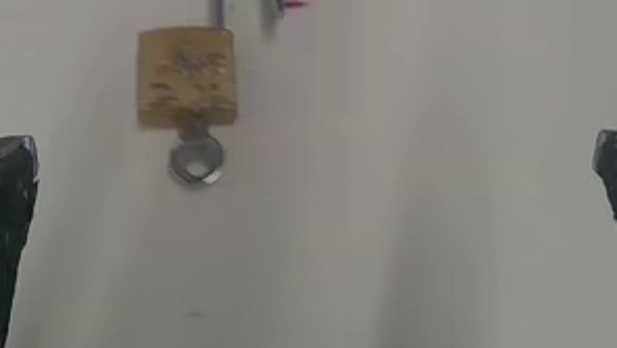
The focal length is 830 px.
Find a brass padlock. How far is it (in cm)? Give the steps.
Position in the image: (188, 63)
Endpoints: (140, 34), (233, 71)
Size in pixels = sqrt((233 - 140)**2 + (71 - 34)**2) = 100 px
Real size ~ 2.4 cm
Distance from the camera = focal length * real size / size in pixels = 830 * 2.4 / 100 = 19.9 cm
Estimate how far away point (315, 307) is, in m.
0.184
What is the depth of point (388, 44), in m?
0.217
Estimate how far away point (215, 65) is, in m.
0.194
